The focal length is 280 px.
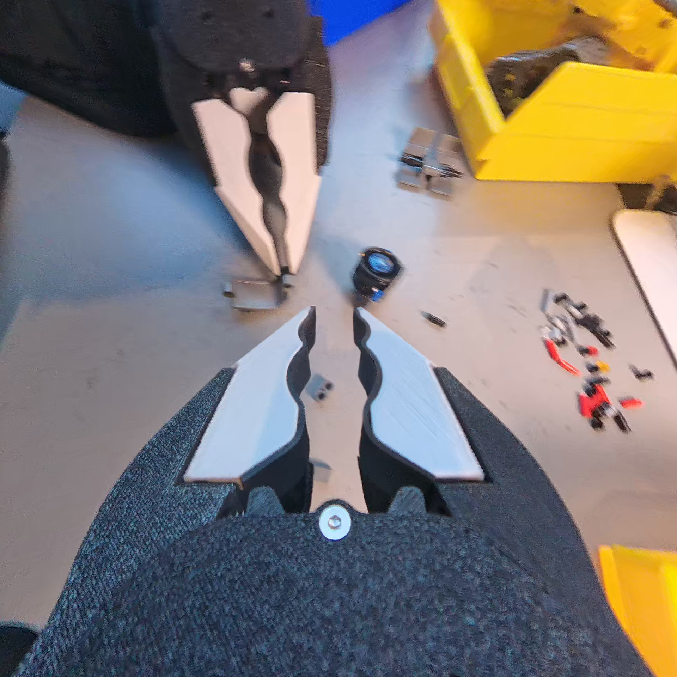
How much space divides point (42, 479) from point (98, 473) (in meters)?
0.027

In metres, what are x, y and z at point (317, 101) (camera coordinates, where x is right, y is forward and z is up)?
(-0.012, 0.162, 0.135)

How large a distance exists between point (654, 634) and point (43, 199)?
45.3 centimetres

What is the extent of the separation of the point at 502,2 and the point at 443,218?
261mm

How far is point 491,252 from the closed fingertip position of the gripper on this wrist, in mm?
187

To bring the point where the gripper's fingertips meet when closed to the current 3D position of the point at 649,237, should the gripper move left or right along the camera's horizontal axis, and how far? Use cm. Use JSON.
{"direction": "right", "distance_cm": 31.9}

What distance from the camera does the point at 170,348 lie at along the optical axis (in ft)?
0.620

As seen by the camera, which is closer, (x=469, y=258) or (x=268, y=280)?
(x=268, y=280)

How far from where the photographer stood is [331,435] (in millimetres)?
186

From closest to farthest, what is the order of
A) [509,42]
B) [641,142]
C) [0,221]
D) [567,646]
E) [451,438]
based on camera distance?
[567,646] < [451,438] < [0,221] < [641,142] < [509,42]

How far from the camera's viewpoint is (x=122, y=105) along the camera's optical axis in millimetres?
231

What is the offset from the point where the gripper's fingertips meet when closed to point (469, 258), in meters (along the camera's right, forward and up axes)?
(0.117, 0.101, 0.057)

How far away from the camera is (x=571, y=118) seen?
227 mm

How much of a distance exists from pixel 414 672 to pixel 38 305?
262mm

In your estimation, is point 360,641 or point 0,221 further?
point 0,221

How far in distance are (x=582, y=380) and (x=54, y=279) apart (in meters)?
0.397

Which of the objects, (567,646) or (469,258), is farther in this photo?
(469,258)

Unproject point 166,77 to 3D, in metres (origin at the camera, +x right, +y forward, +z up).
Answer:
(-0.089, 0.147, 0.135)

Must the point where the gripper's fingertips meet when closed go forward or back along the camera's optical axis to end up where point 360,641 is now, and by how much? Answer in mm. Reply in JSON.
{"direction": "back", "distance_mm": 114}

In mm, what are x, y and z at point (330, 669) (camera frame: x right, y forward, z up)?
(-1, 37, -43)

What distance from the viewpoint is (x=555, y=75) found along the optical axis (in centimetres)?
19.4

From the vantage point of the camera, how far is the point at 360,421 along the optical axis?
193 millimetres

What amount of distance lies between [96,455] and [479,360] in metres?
0.260

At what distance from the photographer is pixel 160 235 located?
21.5cm

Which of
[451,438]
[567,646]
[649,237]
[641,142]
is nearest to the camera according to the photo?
[567,646]

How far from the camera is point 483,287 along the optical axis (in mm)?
245

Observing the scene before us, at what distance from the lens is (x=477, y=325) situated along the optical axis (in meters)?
0.231
